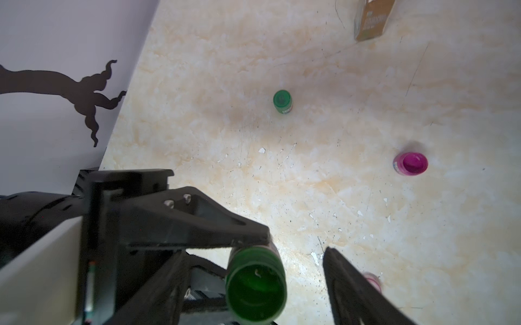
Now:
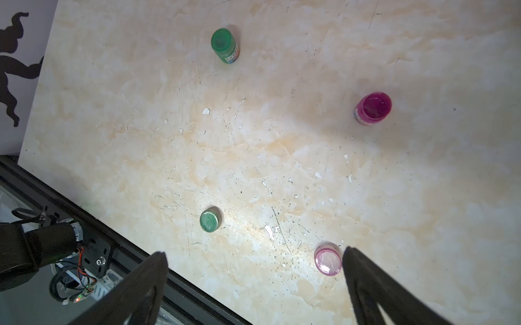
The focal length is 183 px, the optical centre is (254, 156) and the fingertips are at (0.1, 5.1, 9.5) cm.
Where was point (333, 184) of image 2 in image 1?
[374, 222]
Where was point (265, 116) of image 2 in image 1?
[314, 159]
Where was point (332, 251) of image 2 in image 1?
[373, 281]
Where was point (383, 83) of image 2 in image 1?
[419, 141]
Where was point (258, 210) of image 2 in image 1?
[305, 238]
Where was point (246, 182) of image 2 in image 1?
[295, 213]
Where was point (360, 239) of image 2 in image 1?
[398, 273]
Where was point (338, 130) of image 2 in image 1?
[378, 176]
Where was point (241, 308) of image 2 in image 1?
[287, 323]
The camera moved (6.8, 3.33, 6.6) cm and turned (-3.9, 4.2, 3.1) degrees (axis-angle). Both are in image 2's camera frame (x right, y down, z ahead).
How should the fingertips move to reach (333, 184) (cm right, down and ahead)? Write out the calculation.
Same point in image 1: (374, 222)
Lens distortion: small
Corrected for the turn = (374, 222) rotated by (3.9, -4.2, -3.1) degrees = (356, 200)
Shift in x = 356 - 333 = 23 px
Pixels from centre = 356 - 254 = 102 px
Depth = (focal length · move right - pixels from centre · move ahead) / shift = (183 · 6.8 - 102 · 6.6) / 23 = (1244.4 - 673.2) / 23 = 571.2 / 23 = 24.8 cm
Right of the camera ≈ 10.8 cm
Down from the camera ≈ 3.5 cm
From the fingertips = (right, down, depth) - fingertips = (10.8, 3.5, 24.8) - (0.1, 5.1, 9.5) = (10.7, -1.6, 15.3) cm
Is that point where the fingertips would close? no
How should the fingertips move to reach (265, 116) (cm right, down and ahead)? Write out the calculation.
Same point in image 1: (314, 159)
Lens distortion: small
Corrected for the turn = (314, 159) rotated by (3.9, -4.2, -3.1) degrees = (299, 144)
Shift in x = 299 - 265 = 34 px
Pixels from centre = 299 - 254 = 45 px
Depth = (focal length · move right - pixels from centre · move ahead) / shift = (183 · 6.8 - 45 · 6.6) / 34 = (1244.4 - 297) / 34 = 947.4 / 34 = 27.9 cm
Right of the camera ≈ 1.7 cm
Down from the camera ≈ -5.7 cm
From the fingertips = (right, down, depth) - fingertips = (1.7, -5.7, 27.9) - (0.1, 5.1, 9.5) = (1.6, -10.8, 18.4) cm
Is that point where the fingertips would close? no
